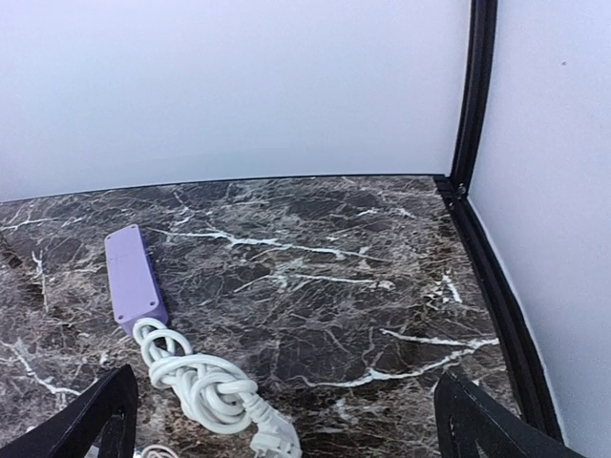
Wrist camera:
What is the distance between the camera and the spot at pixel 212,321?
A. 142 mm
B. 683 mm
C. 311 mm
C
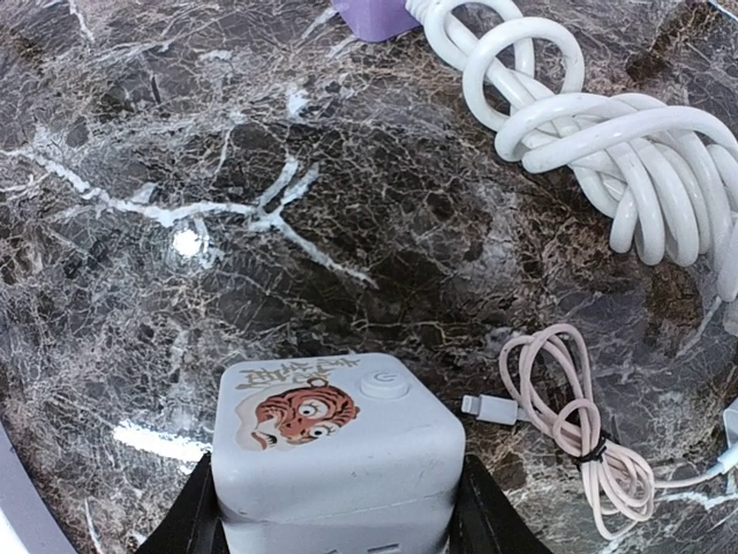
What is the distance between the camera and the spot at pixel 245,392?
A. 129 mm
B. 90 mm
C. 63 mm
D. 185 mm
B
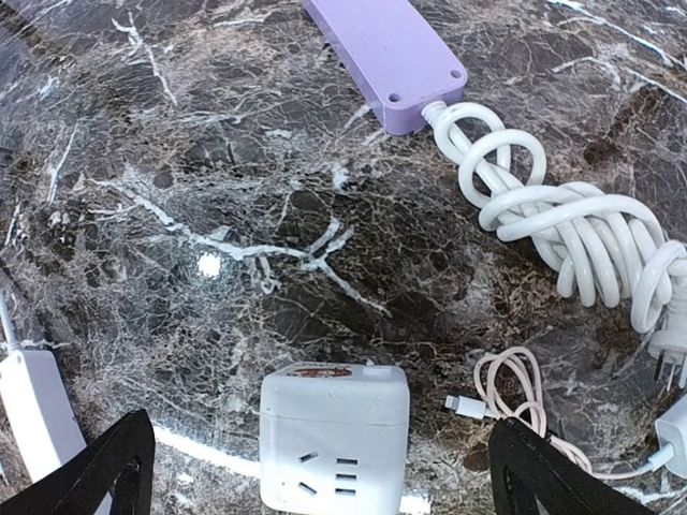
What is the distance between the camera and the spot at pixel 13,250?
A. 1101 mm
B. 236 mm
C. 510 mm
B
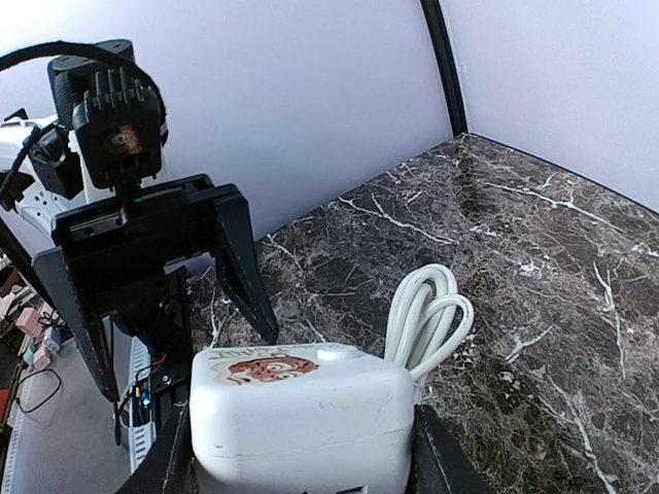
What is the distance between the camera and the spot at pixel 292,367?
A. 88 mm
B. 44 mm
A
